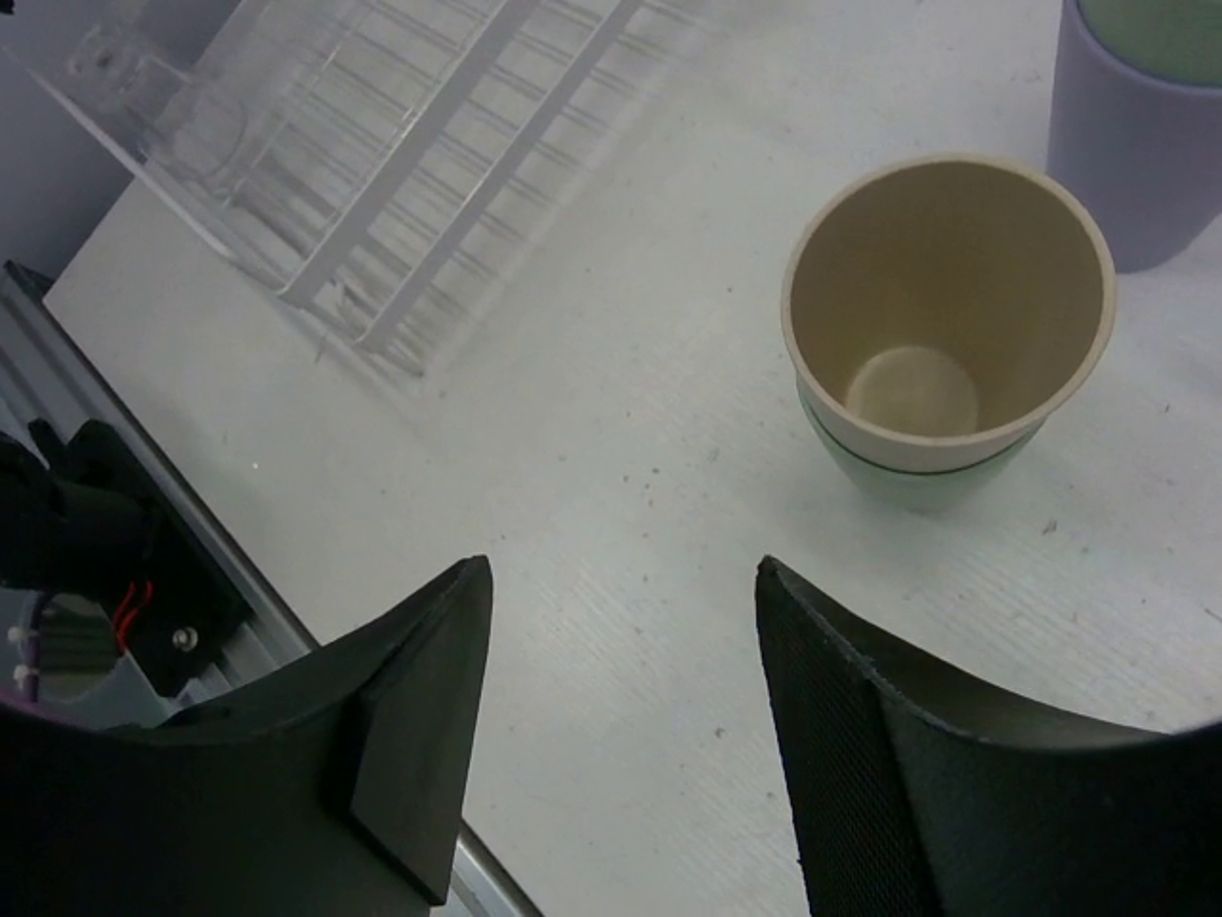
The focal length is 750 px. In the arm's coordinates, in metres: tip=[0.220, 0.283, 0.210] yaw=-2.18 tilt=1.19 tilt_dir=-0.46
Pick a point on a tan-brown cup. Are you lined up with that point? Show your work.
Tan-brown cup: at (948, 310)
Going straight down, the gripper lands at: (779, 632)
Gap right in the image ~ 0.077 m
Gap up in the image ~ 0.100 m
Image right, in the arm's axes = (cos(yaw), sin(yaw)) = (cos(-2.18), sin(-2.18)) = (-0.572, -0.820)
Image up, in the arm's axes = (-sin(yaw), cos(yaw)) = (0.820, -0.572)
Move = gap right * image right + gap up * image up = 0.077 * (-0.572, -0.820) + 0.100 * (0.820, -0.572) = (0.038, -0.120) m
Target = tip + move = (0.220, 0.283) + (0.038, -0.120) = (0.258, 0.163) m
Distance to move = sqrt(0.038**2 + (-0.120)**2) = 0.126 m
Lined up (within 0.02 m)? 0.126 >= 0.02, so no
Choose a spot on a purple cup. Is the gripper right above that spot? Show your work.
Purple cup: at (1135, 138)
Going straight down, the gripper lands at: (779, 632)
Gap right in the image ~ 0.134 m
Gap up in the image ~ 0.138 m
Image right, in the arm's axes = (cos(yaw), sin(yaw)) = (cos(-2.18), sin(-2.18)) = (-0.572, -0.820)
Image up, in the arm's axes = (-sin(yaw), cos(yaw)) = (0.820, -0.572)
Move = gap right * image right + gap up * image up = 0.134 * (-0.572, -0.820) + 0.138 * (0.820, -0.572) = (0.037, -0.189) m
Target = tip + move = (0.220, 0.283) + (0.037, -0.189) = (0.257, 0.094) m
Distance to move = sqrt(0.037**2 + (-0.189)**2) = 0.193 m
Lined up (within 0.02 m)? 0.193 >= 0.02, so no
